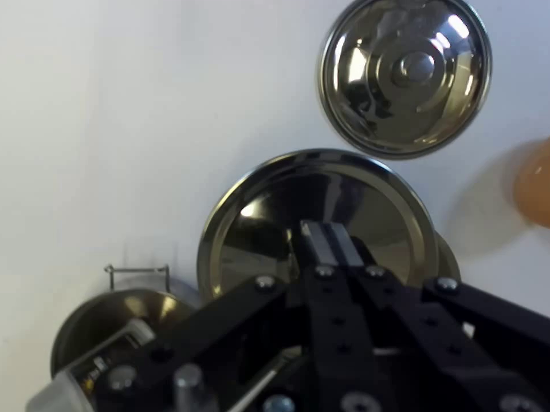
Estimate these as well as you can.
<question>Check whether the distance from the camera to pixel (232, 229) is below 5in. Yes or no?</question>
<answer>No</answer>
<question>depth of pixel (36, 330)
Tell me briefly.</question>
<answer>10.4in from the camera.</answer>
<question>Tell me if pixel (84, 287) is farther away than pixel (378, 244). Yes or no?</question>
<answer>Yes</answer>
<question>How far off is pixel (136, 110) from whoever took this picture? Tell me briefly.</question>
<answer>Its depth is about 9.4in.</answer>
